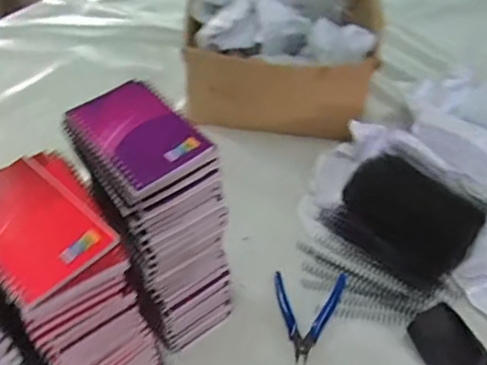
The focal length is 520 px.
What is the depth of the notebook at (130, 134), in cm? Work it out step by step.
Edges: (105, 93), (179, 178)
Physical size across the line of sight ~ 10.5 cm
Size in pixels = sqrt((179 - 105)**2 + (178 - 93)**2) = 113 px
Depth = focal length * physical size / size in pixels = 520 * 10.5 / 113 = 48.3 cm
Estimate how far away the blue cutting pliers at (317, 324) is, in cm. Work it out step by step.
Edges: (344, 273), (296, 363)
Physical size across the line of sight ~ 12.9 cm
Size in pixels = sqrt((344 - 296)**2 + (363 - 273)**2) = 102 px
Depth = focal length * physical size / size in pixels = 520 * 12.9 / 102 = 65.8 cm
